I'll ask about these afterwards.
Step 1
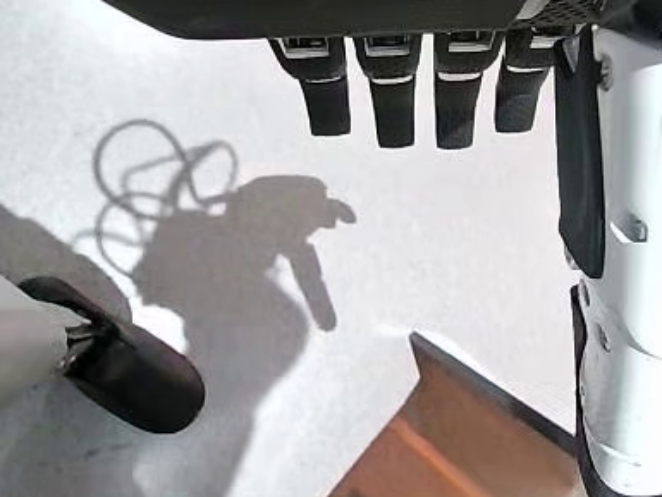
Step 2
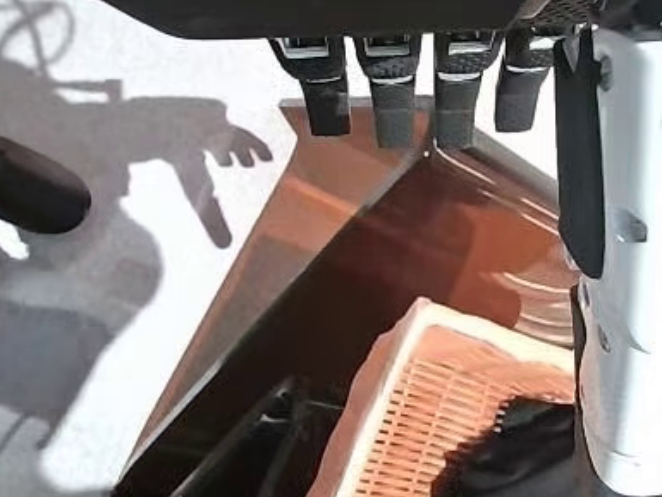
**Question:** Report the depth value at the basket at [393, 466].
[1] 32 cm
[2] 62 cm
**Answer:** 1

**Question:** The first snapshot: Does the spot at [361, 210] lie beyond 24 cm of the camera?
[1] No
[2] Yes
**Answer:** 2

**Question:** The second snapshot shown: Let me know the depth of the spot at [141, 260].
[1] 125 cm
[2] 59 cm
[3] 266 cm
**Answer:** 2

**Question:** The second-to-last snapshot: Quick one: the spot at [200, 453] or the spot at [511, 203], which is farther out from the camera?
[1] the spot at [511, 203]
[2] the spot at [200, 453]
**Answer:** 1

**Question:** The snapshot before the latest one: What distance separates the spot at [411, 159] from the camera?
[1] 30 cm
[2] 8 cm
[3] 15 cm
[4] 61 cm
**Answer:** 4

